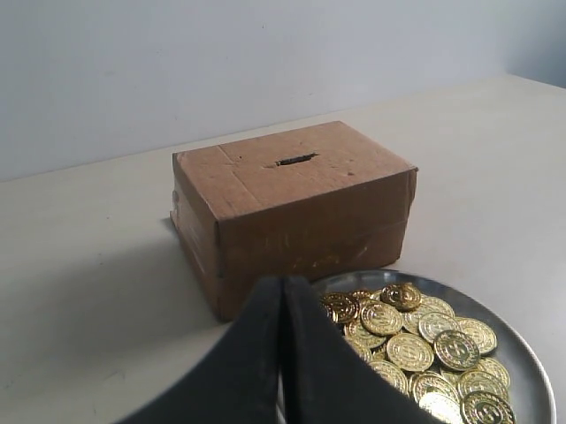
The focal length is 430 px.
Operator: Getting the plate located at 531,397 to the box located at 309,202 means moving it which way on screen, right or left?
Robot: left
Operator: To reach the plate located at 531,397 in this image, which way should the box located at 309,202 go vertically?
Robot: down
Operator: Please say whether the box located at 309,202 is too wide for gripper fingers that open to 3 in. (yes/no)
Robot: yes
